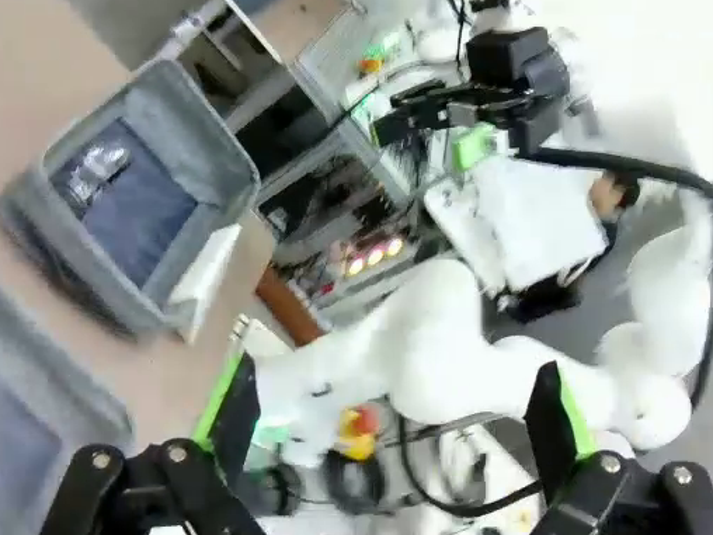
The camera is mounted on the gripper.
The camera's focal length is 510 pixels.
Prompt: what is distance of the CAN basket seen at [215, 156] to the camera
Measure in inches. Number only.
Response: 25.6

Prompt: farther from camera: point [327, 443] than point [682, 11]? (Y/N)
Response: N

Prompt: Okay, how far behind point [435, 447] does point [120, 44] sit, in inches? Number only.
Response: 32.2

